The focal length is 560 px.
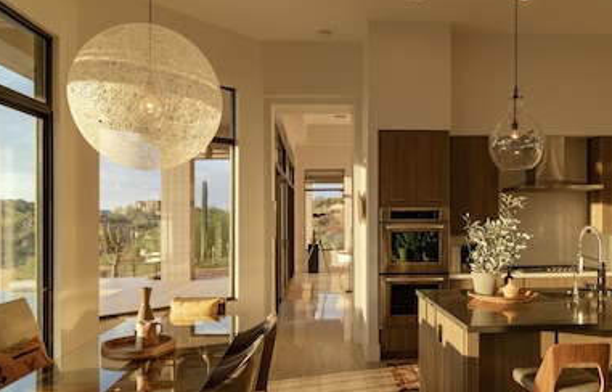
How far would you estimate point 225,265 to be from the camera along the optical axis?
655cm

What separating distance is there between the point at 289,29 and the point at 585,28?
3.28 m

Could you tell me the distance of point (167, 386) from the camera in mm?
2332

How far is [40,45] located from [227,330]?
2950mm

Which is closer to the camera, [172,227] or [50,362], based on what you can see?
[50,362]

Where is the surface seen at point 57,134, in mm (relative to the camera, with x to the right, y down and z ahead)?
(-2029, -491, 4876)

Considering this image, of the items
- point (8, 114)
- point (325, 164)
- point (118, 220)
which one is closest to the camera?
point (8, 114)

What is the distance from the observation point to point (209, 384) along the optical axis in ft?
9.80

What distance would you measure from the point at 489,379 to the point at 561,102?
4.29m

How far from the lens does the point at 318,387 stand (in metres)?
4.75

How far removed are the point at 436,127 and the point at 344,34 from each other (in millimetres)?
1546

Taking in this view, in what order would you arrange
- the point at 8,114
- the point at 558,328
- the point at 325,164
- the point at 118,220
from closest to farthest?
the point at 558,328 → the point at 8,114 → the point at 118,220 → the point at 325,164

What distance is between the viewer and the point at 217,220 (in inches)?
259

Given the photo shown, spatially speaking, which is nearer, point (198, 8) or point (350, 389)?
point (350, 389)

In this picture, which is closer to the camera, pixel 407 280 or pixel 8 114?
pixel 8 114

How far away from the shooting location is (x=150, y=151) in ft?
9.71

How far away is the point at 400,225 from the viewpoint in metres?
5.80

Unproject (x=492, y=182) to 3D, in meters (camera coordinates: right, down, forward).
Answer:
(2.08, -0.15, 6.15)

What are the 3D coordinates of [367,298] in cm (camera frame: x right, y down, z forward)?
(65, 108, 585)

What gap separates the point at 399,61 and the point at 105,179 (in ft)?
10.5

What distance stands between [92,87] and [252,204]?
3842mm

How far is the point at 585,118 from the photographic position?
6.33 metres

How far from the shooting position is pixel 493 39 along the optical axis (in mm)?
6437
